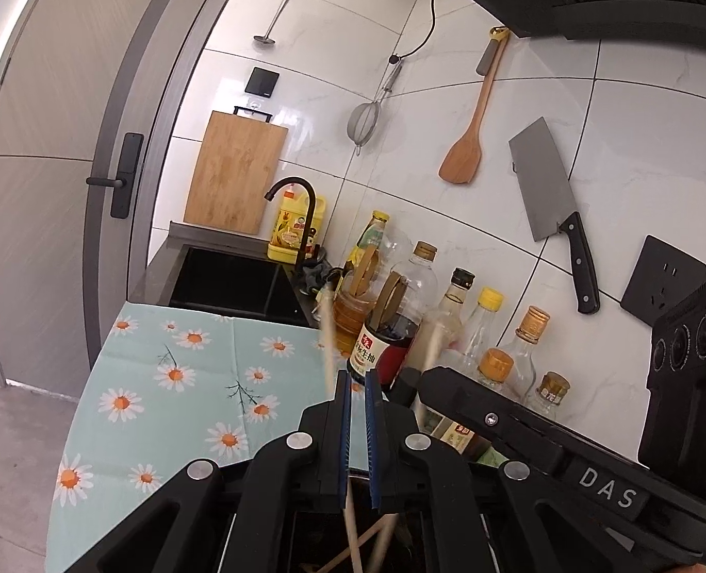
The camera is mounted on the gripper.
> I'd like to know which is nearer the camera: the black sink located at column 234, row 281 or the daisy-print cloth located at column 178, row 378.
daisy-print cloth
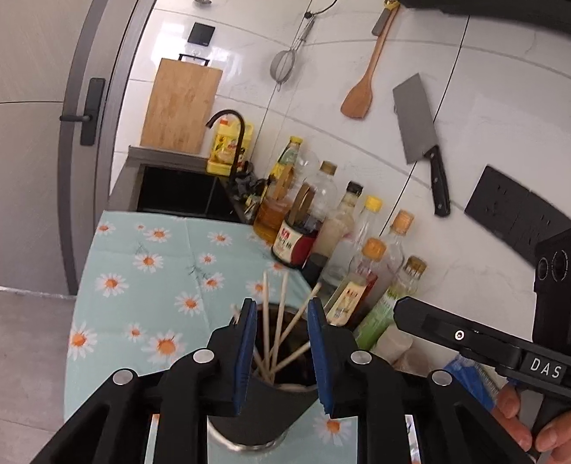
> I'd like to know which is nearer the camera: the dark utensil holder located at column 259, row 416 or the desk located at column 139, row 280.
dark utensil holder
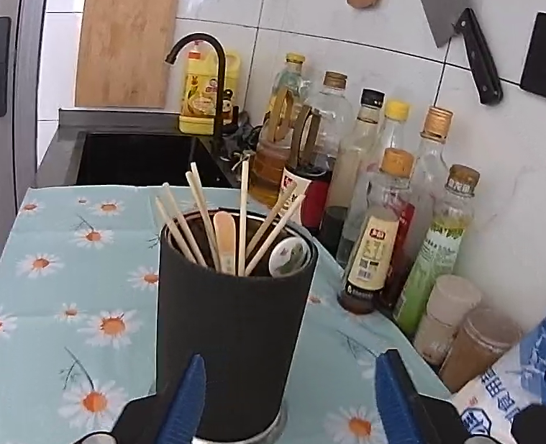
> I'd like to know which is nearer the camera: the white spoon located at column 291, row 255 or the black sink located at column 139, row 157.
white spoon
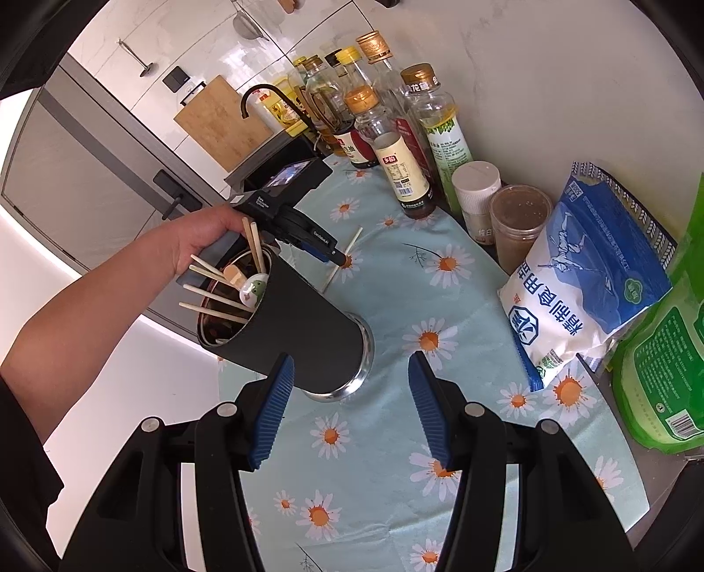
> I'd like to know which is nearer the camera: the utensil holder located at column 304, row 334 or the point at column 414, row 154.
utensil holder located at column 304, row 334
